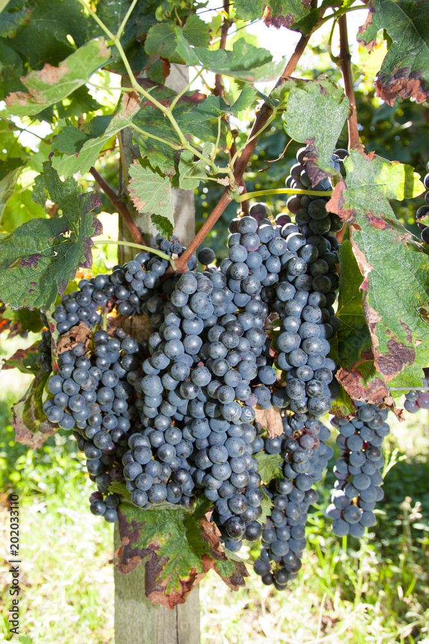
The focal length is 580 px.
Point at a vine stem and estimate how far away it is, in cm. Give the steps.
Pixel: (348, 83)
Opposite edges: (341, 16), (355, 149)
Size in the image = √((355 - 341)² + (149 - 16)²) = 134 px
Physical size ≈ 8.9 cm
Depth = focal length × physical size / size in the image = 580 × 8.9 / 134 = 38.5 cm
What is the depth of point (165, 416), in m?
0.344
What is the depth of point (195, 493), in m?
0.358
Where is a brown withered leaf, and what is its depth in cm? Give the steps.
Pixel: (173, 550)
Opposite edges: (119, 528), (244, 581)
Size in the image = √((244 - 119)² + (581 - 528)²) = 136 px
Physical size ≈ 8.6 cm
Depth = focal length × physical size / size in the image = 580 × 8.6 / 136 = 36.7 cm
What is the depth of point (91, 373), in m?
0.375
